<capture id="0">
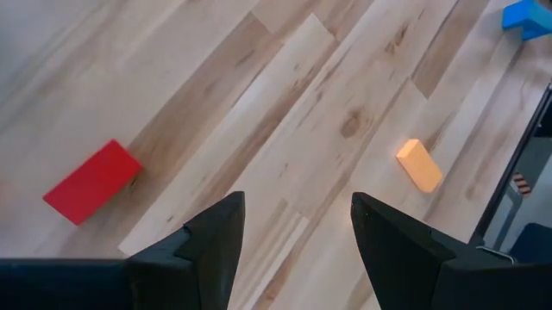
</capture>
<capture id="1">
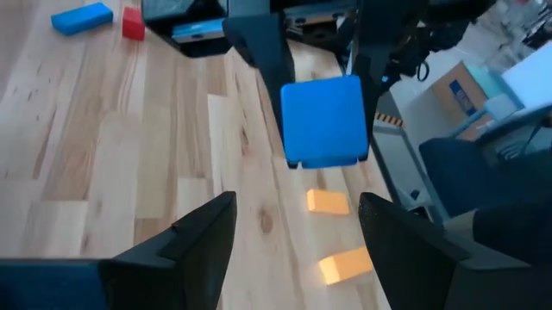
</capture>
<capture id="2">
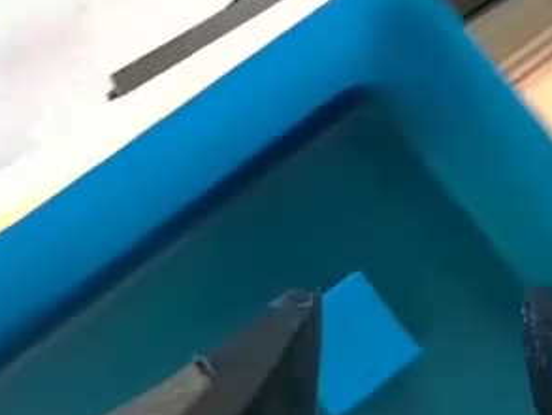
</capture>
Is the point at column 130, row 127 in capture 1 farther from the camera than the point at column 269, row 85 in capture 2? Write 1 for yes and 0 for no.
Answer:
1
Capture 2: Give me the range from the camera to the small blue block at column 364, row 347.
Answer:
16.7 cm.
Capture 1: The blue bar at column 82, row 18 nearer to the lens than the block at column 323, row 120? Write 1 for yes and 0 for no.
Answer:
0
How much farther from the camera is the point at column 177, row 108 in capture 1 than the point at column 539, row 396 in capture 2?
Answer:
29.5 cm.
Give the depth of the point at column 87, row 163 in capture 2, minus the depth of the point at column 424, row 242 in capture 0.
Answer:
15.0 cm.
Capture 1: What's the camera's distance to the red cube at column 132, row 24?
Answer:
39.9 cm.
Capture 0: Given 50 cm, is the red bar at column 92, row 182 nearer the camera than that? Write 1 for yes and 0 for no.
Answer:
1
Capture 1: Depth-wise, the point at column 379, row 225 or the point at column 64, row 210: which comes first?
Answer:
The point at column 379, row 225.
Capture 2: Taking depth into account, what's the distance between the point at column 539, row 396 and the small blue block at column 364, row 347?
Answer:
7.8 cm.
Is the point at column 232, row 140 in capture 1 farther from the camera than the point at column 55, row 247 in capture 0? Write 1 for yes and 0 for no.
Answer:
1
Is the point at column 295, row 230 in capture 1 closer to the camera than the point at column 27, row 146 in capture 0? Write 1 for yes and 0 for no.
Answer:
0
